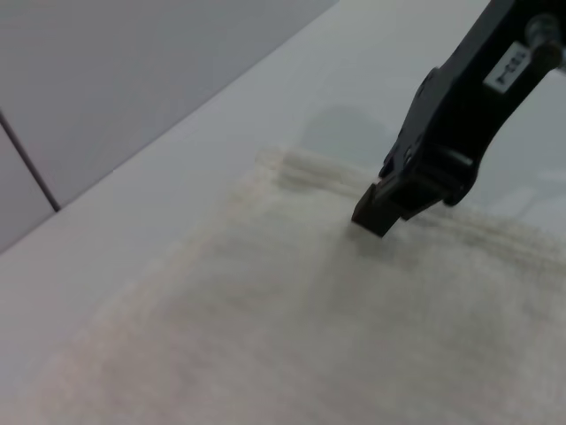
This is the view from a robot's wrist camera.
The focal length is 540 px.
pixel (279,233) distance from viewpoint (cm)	31.3
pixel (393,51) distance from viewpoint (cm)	44.4
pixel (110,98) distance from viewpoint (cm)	36.5
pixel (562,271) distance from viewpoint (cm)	26.2
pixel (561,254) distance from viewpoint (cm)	26.9
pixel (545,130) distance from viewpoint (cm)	34.0
